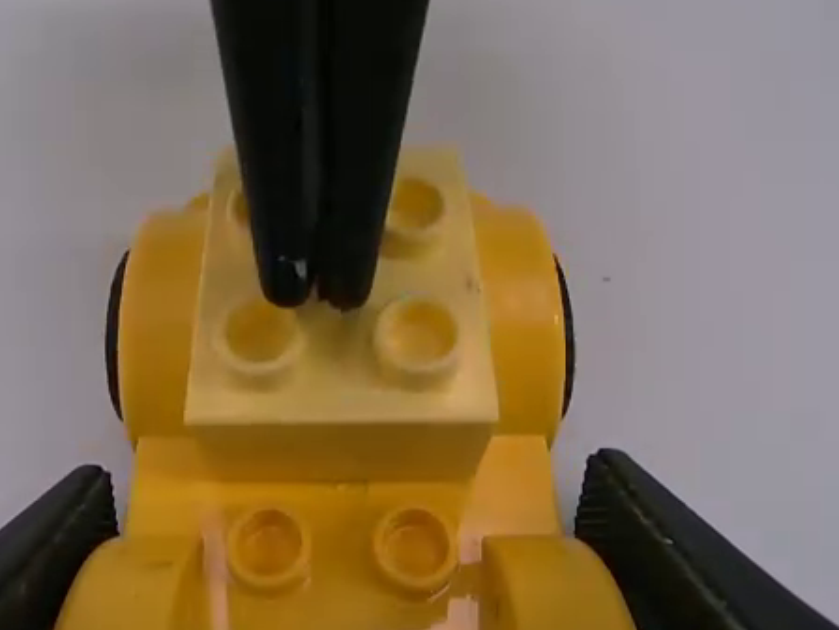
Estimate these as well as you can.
Operator: Give the distance from the end effector fingertips to the yellow plastic block at (379, 390).
Robot: 0.026 m
